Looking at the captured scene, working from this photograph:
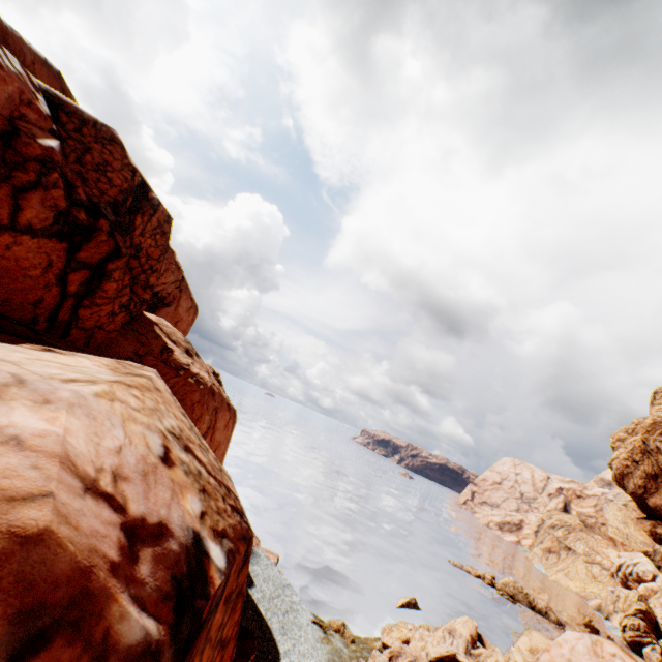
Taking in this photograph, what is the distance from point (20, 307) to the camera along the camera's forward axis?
32.7 feet

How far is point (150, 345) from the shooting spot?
16.4m

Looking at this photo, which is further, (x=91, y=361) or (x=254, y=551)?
(x=254, y=551)

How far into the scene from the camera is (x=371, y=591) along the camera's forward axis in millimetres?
37500

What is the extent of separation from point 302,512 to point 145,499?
182ft

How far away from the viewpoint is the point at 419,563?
5262 cm

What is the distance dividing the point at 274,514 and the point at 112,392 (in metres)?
49.1

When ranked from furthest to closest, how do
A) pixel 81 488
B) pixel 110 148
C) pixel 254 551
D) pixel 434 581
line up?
pixel 434 581 → pixel 254 551 → pixel 110 148 → pixel 81 488

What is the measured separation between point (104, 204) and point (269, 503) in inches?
1973

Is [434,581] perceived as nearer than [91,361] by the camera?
No

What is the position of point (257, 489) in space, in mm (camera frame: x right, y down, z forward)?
(-12177, 26143, 54500)

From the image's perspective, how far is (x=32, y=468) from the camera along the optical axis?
3260 millimetres

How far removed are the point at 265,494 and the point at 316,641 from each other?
30900 mm

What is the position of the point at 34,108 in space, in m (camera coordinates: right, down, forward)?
(-8.48, -6.38, 9.47)

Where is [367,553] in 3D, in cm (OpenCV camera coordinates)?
(527, 3199, 4750)

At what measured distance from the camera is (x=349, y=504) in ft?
228

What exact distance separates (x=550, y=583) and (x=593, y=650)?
7606 cm

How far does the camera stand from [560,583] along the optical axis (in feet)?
255

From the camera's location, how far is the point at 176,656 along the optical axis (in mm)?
3465

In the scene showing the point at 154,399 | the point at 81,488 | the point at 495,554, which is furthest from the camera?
the point at 495,554

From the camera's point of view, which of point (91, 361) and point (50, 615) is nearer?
point (50, 615)

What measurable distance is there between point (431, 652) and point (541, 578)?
2974 inches

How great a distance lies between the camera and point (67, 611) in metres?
2.68
